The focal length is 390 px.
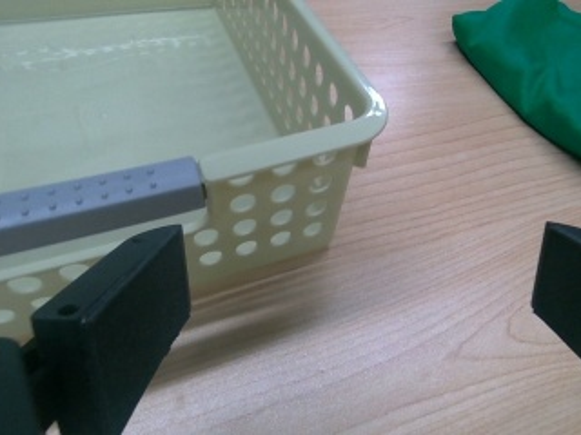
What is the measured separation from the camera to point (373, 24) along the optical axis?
13.41 inches

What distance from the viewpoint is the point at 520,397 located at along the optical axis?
0.152m

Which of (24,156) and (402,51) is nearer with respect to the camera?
(24,156)

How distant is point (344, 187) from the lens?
0.157 meters

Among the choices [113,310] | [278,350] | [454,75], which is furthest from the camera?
[454,75]

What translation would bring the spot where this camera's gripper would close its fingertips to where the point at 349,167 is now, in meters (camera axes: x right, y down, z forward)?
(0.004, -0.025, 0.035)

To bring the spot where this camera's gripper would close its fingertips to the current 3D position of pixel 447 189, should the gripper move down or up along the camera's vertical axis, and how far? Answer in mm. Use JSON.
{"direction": "up", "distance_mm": 23}

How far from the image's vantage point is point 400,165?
0.761 feet

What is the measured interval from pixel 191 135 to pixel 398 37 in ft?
0.674

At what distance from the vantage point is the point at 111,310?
65mm

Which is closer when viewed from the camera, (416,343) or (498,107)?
(416,343)

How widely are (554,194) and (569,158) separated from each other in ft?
0.134

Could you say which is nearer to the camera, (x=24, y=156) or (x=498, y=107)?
(x=24, y=156)

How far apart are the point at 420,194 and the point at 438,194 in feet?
0.035

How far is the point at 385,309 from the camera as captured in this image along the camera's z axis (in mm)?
175

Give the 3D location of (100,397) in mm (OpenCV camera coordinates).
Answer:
(-29, 28, 63)

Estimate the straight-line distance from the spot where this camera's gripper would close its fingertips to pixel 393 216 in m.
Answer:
0.104

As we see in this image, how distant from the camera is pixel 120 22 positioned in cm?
31.6

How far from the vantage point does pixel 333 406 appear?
0.149 metres

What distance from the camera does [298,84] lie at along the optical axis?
0.191 meters

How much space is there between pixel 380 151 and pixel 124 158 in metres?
0.149

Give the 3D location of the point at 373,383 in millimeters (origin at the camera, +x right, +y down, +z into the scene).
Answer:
(33, 67, 155)

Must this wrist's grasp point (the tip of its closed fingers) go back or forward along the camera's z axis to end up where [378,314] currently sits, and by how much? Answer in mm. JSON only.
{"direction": "forward", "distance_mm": 62}

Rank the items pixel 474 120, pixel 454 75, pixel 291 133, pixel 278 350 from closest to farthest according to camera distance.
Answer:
pixel 278 350
pixel 291 133
pixel 474 120
pixel 454 75

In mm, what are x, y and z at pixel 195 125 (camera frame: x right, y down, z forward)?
(-58, -56, 244)

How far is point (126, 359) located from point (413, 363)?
12.6cm

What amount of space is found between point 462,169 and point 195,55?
20.5cm
